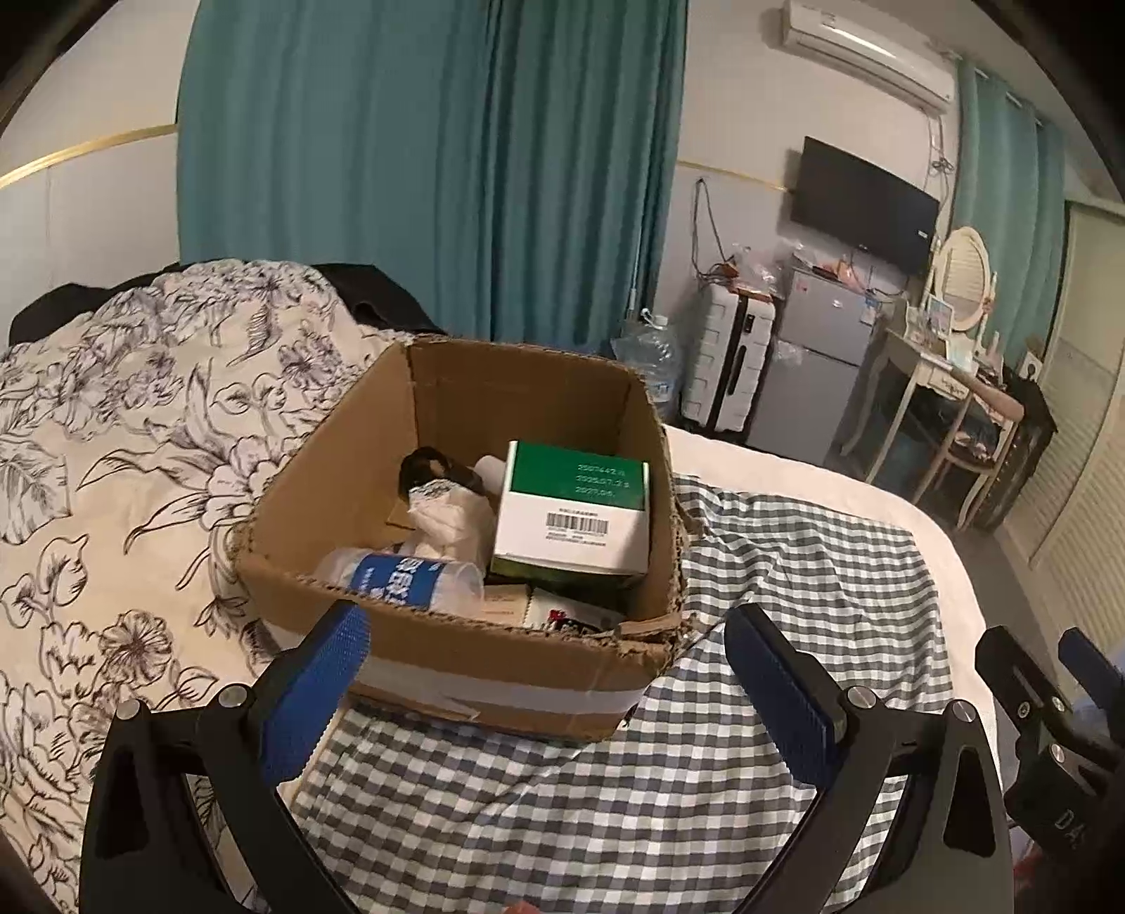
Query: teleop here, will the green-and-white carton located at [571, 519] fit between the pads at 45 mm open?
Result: No
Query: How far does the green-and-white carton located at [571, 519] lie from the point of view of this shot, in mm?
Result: 244
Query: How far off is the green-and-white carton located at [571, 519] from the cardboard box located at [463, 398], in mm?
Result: 209
